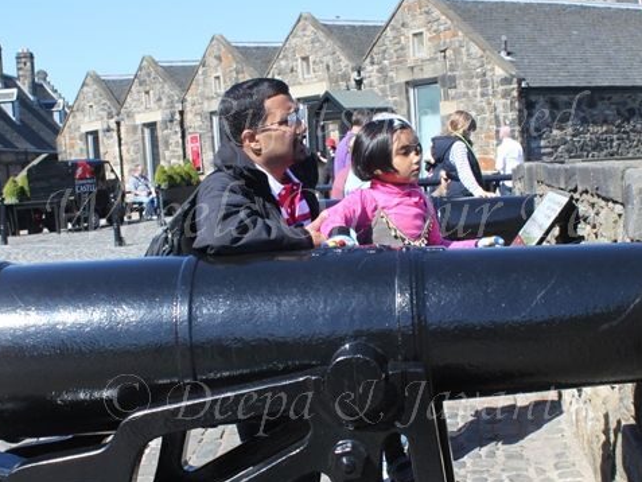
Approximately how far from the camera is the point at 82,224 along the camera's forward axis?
93.7ft

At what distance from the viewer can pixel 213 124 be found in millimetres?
38944

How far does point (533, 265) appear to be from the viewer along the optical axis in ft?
9.68

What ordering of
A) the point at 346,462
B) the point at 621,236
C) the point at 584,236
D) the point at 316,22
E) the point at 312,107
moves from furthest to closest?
the point at 316,22 > the point at 312,107 > the point at 584,236 > the point at 621,236 > the point at 346,462

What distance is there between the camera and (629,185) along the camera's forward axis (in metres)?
3.96

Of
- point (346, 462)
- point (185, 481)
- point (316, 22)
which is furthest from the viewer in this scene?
point (316, 22)

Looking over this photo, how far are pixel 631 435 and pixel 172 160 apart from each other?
124 ft

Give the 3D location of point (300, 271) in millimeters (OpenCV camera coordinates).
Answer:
(-50, 76, 2963)

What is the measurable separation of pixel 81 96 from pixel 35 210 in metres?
17.4

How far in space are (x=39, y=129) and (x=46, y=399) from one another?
172 ft

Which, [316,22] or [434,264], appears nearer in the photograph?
[434,264]

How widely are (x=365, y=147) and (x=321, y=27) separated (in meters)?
30.5

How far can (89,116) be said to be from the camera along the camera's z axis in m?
44.9

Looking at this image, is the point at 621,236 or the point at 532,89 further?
the point at 532,89

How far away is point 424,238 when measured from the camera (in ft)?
14.1

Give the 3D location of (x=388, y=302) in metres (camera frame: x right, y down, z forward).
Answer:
(0.16, 0.15, 2.88)

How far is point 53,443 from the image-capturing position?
3388mm

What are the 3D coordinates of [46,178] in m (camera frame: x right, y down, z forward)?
(-7.06, -1.60, 30.79)

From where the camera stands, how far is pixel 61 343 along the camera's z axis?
2.98 meters

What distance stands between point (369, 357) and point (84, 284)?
79 centimetres

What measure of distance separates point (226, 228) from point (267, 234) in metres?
0.11

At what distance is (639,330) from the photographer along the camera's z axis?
9.66 feet
